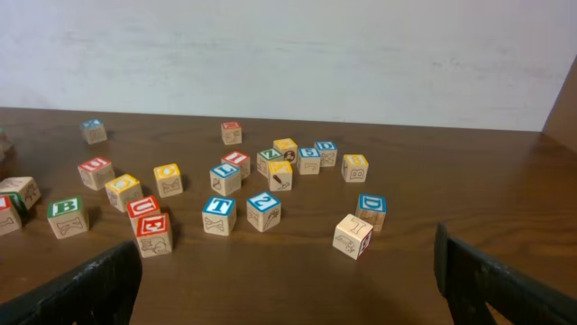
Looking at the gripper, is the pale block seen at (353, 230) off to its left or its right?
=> right
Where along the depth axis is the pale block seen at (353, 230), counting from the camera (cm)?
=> 30.6
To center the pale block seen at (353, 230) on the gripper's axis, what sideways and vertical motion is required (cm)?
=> 7.0 to the right; 12.1 down
